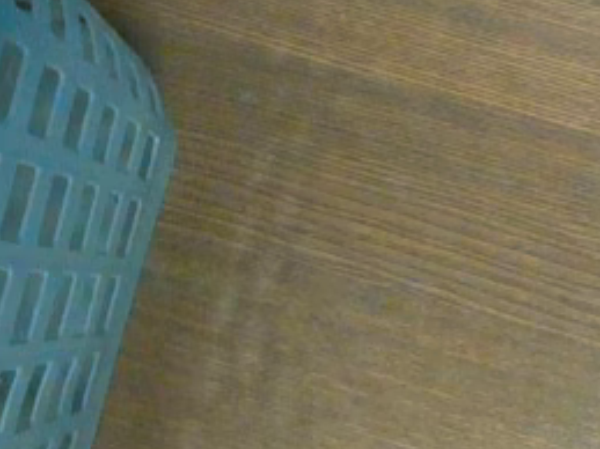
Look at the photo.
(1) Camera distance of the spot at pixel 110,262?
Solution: roughly 37.7cm
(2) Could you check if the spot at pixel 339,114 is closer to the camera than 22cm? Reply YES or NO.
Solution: NO
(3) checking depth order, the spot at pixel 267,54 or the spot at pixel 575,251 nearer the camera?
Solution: the spot at pixel 575,251
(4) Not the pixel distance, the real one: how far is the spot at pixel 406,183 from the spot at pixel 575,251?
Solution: roughly 9.4cm
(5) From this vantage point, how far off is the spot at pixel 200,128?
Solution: roughly 42.5cm
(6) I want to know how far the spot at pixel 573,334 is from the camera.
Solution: roughly 35.8cm
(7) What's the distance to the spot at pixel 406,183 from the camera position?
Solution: roughly 39.1cm
